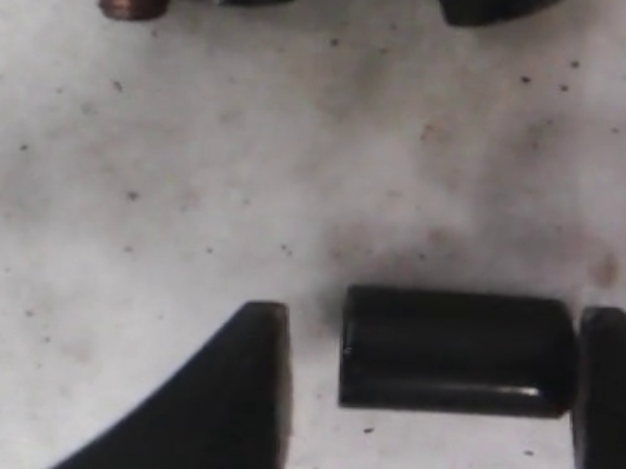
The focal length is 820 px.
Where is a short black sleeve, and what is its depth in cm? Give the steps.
Position in the image: (458, 350)
Endpoints: (342, 345), (578, 358)
Span in the image = √((578 − 342)² + (358 − 345)²) = 236 px
True span ≈ 3.5 cm
Depth = focal length × true span ÷ span in the image = 820 × 3.5 ÷ 236 = 12.2 cm
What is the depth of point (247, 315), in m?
0.12
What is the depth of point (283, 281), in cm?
12.9
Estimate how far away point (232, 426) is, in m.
0.10
